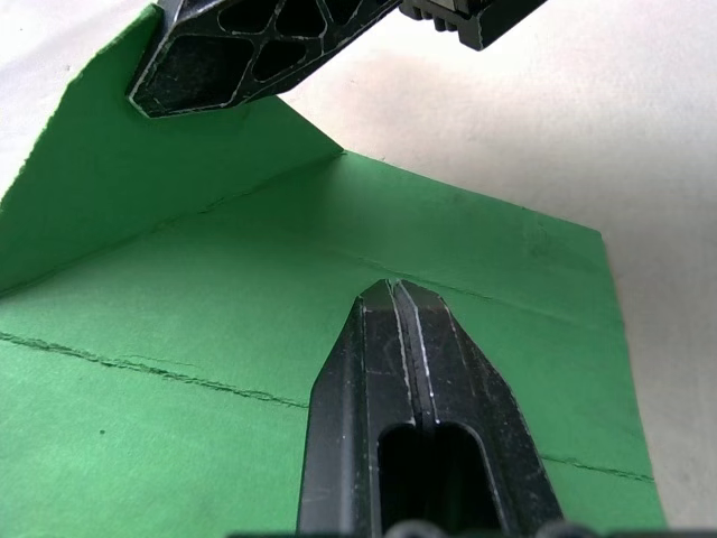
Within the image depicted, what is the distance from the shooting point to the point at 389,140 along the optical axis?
0.461 ft

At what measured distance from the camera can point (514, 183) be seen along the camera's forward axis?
0.452 ft

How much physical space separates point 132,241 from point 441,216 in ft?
0.263

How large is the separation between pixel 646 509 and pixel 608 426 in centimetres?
1.6

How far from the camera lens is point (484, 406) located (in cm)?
6.0

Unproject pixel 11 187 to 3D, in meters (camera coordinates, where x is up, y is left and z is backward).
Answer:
(0.015, 0.067, -0.084)

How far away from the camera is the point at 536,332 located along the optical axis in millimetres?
105

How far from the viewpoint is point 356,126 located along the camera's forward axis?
141 mm

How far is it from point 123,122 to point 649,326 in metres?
0.133

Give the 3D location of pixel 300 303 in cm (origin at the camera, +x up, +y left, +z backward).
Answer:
(-0.8, 1.3, -10.0)

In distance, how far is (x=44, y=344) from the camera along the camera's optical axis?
3.47 inches

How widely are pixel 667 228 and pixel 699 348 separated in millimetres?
43

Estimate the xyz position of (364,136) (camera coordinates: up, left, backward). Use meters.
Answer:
(0.041, -0.002, -0.139)

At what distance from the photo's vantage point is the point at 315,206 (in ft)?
0.385

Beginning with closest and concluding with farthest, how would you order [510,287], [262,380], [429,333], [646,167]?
[429,333], [262,380], [510,287], [646,167]

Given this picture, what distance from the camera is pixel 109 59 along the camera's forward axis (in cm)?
8.0

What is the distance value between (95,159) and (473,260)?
0.091 metres

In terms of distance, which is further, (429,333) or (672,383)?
(672,383)

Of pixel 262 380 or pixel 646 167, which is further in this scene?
pixel 646 167

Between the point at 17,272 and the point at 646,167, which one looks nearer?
the point at 17,272

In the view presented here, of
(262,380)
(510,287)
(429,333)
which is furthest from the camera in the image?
(510,287)

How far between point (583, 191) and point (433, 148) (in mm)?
50

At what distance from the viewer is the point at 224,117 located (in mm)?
104
